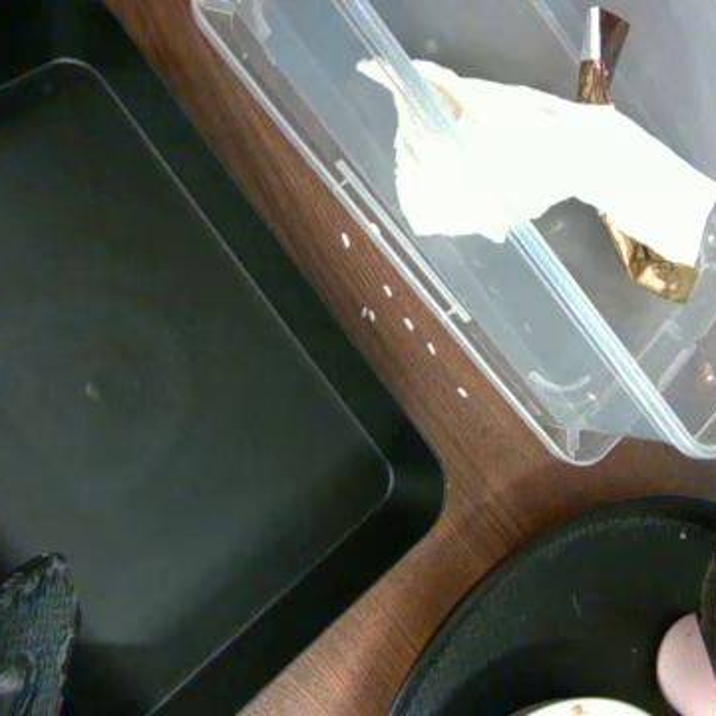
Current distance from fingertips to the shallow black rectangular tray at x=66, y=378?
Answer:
~22.6cm
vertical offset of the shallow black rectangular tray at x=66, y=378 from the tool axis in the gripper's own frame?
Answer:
down by 5.5cm
